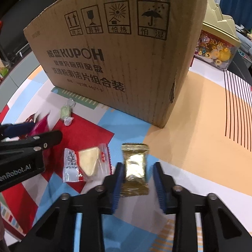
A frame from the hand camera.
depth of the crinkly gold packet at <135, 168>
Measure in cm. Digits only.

11.7

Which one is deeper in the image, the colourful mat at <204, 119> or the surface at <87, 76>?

colourful mat at <204, 119>

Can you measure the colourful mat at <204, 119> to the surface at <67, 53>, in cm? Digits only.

19.2

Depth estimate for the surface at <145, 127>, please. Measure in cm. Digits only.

14.7

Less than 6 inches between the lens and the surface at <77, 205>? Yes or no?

yes

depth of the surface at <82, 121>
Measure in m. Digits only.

0.162

